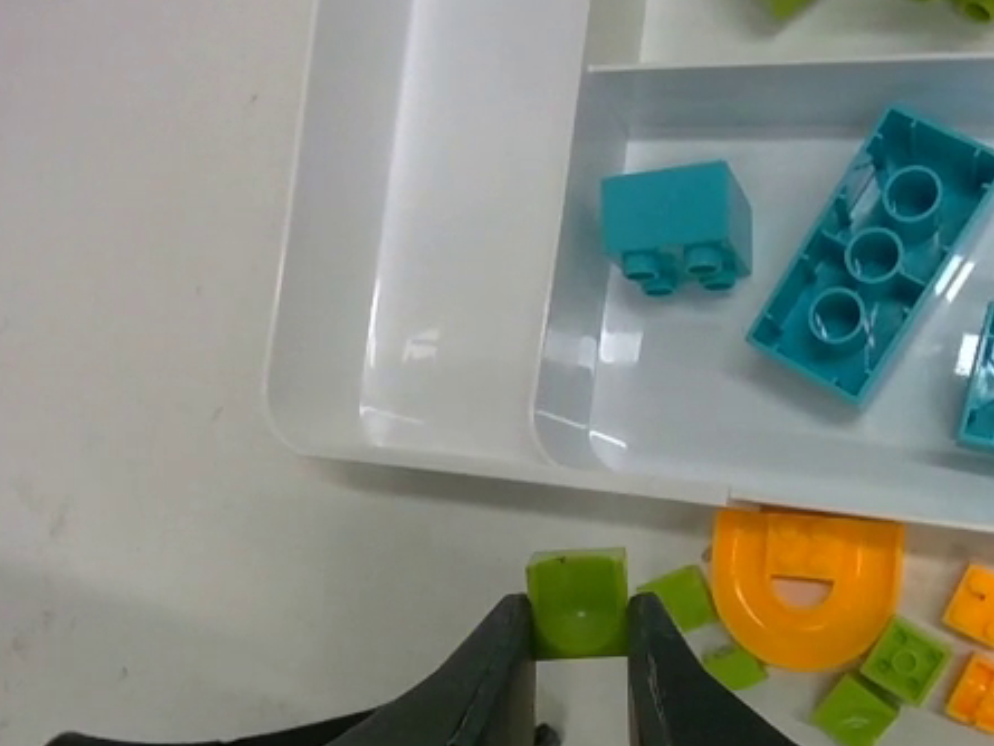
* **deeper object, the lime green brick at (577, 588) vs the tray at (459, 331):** The tray.
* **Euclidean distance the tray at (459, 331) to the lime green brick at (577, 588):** 15 centimeters.
